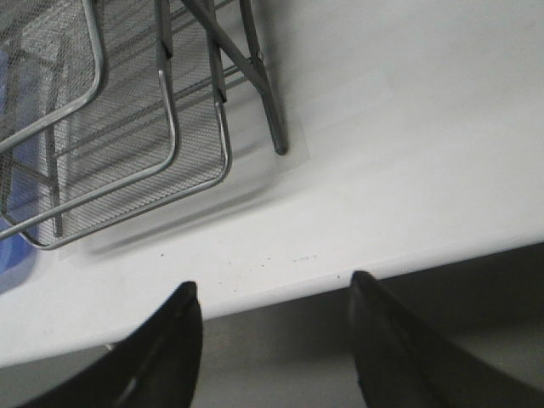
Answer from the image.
<question>Taking the point at x=489, y=160 as the reference, how far behind it is the point at x=51, y=287 in depth (mm)? Return JSON.</question>
<answer>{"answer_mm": 179}</answer>
<question>Taking the point at x=525, y=46 as the reference, how far behind it is the point at x=53, y=319 in depth (mm)? Return JSON.</question>
<answer>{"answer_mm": 154}</answer>
<question>Taking the point at x=521, y=233 as the reference, how far behind it is the point at x=80, y=168 in depth (mm)? Return JSON.</question>
<answer>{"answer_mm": 197}</answer>
<question>Please tell me the depth of the point at x=301, y=292 as seen from the camera. In mm, please. Return JSON.</question>
<answer>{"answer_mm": 315}</answer>
<question>Compute the norm of the vector from the point at x=521, y=233 to the point at x=525, y=46. In mm, please. Return JSON.</question>
<answer>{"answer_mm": 128}</answer>
